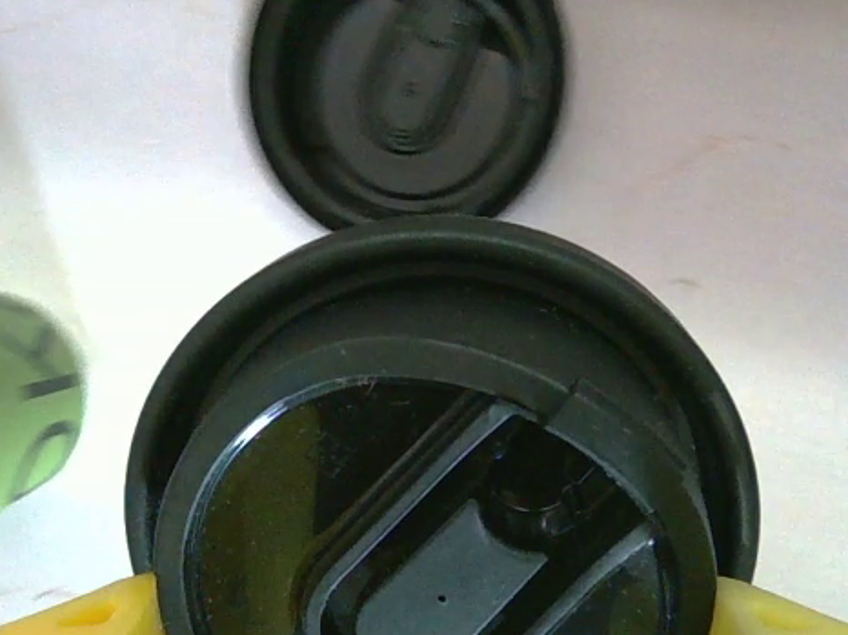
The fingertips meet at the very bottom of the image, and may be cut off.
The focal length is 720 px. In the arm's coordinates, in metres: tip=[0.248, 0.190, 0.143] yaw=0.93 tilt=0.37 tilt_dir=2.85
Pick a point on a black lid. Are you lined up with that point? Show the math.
Black lid: pixel (430, 586)
Where the gripper would land: (436, 623)
Error right in the image ~ -0.001 m
Error up in the image ~ 0.006 m
Image right, in the arm's axes = (cos(yaw), sin(yaw)) = (cos(0.93), sin(0.93)) = (0.598, 0.802)
Image up, in the arm's axes = (-sin(yaw), cos(yaw)) = (-0.802, 0.598)
Move = error right * image right + error up * image up = -0.001 * (0.598, 0.802) + 0.006 * (-0.802, 0.598) = (-0.005, 0.003) m
New position = tip + move = (0.248, 0.190) + (-0.005, 0.003) = (0.243, 0.193) m
Distance to move = sqrt((-0.005)**2 + 0.003**2) = 0.006 m
Lined up (within 0.02 m)? 0.006 < 0.02, so yes
